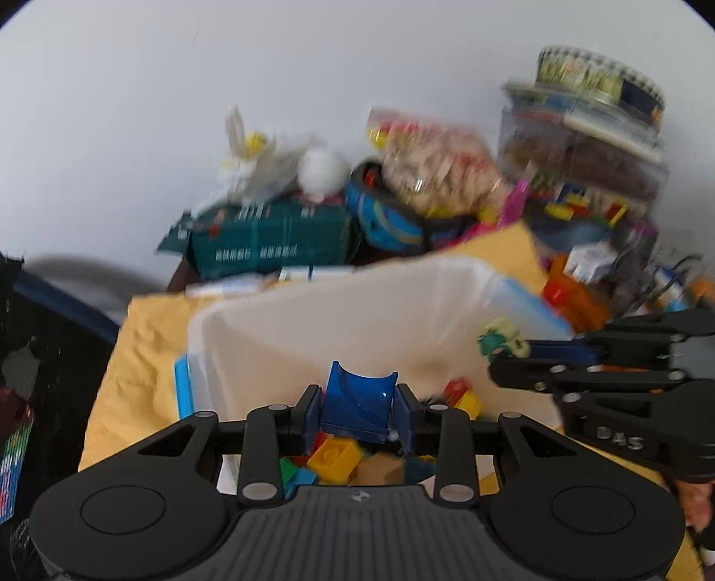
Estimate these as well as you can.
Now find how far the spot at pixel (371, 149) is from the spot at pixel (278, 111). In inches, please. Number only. 7.6
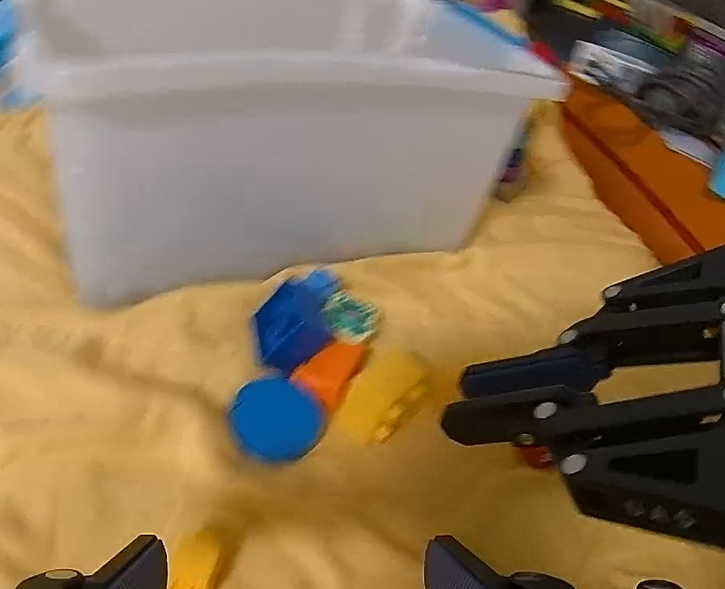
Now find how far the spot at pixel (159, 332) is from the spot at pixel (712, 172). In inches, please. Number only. 16.3
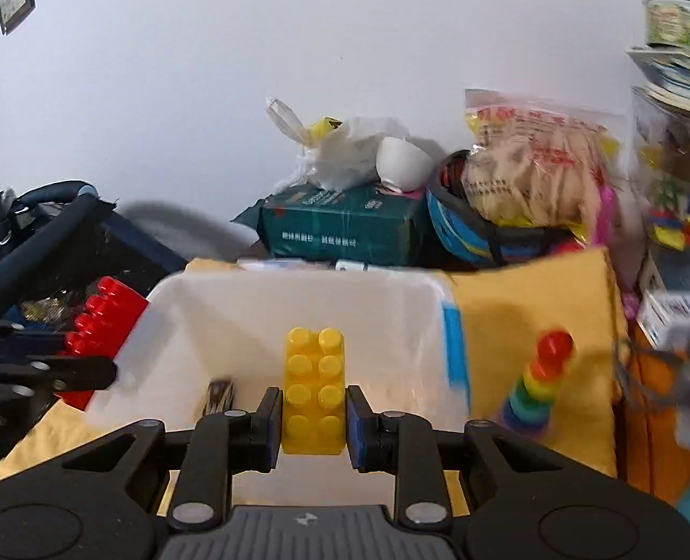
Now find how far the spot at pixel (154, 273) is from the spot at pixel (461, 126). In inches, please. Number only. 29.8
